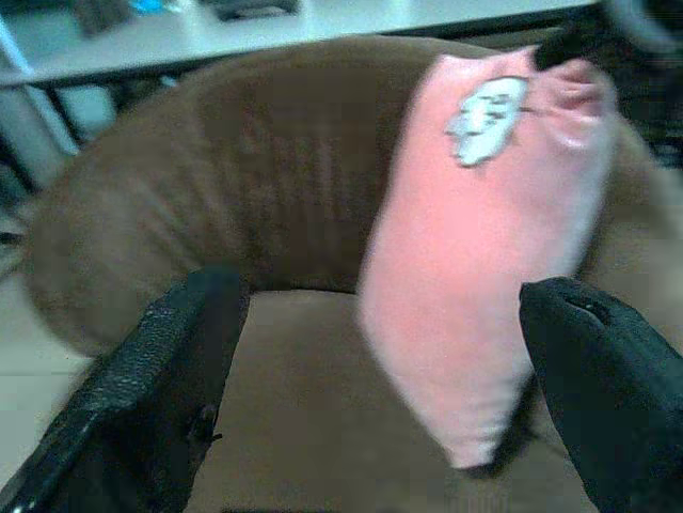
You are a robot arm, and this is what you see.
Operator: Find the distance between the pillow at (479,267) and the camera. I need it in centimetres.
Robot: Around 38.7 cm.
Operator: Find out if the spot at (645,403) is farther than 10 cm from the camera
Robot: no
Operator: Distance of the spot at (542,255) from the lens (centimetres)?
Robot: 36.5 cm from the camera.
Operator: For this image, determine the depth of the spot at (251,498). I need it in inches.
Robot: Roughly 18.8 in from the viewpoint.
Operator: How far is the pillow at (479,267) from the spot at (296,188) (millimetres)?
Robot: Approximately 361 mm.
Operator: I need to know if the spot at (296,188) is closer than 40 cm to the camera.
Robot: no
